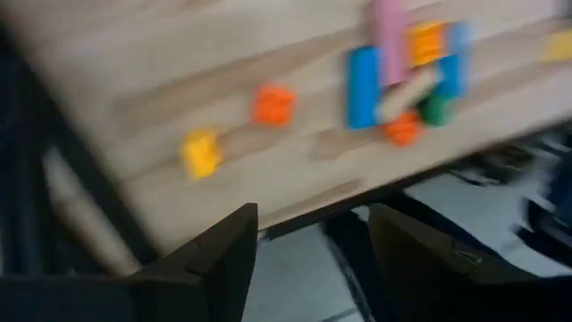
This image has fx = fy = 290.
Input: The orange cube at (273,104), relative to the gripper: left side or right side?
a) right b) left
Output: b
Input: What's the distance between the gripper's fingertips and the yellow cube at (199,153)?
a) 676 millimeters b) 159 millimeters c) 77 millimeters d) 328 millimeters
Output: b
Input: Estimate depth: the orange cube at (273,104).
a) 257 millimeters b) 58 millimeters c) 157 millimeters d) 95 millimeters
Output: a
